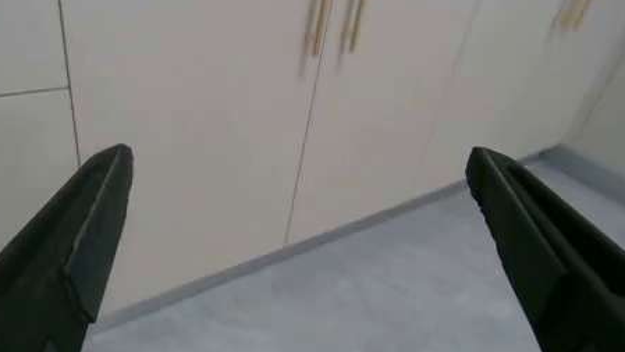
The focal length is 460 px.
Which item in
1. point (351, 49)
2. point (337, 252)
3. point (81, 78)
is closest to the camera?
point (81, 78)

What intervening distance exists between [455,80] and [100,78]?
82.8cm

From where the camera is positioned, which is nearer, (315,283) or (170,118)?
(170,118)

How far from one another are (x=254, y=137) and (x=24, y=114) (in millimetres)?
376

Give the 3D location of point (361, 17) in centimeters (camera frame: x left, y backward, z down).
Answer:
(-8.1, -78.2, -27.1)

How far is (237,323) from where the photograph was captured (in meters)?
0.940

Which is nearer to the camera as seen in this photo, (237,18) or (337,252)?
(237,18)

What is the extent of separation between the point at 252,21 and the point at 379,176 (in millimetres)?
596

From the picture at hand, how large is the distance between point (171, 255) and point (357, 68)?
0.497 meters

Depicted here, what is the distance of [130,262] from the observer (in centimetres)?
77.8

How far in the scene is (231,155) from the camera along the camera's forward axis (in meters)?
0.796

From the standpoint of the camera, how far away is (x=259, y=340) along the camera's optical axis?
91.0cm

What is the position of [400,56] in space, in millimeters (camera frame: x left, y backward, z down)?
(-173, -931, -241)

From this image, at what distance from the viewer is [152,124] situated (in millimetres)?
653

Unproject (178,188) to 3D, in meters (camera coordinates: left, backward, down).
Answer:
(0.229, -0.758, 0.021)

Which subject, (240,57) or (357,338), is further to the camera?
(357,338)

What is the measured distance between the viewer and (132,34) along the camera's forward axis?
55.8cm

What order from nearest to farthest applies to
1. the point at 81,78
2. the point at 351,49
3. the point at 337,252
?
the point at 81,78 → the point at 351,49 → the point at 337,252

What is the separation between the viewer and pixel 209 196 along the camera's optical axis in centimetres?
81.8

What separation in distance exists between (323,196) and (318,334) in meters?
0.301

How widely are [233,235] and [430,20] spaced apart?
0.590 m

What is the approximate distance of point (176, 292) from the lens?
918 millimetres

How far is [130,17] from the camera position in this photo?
21.39 inches
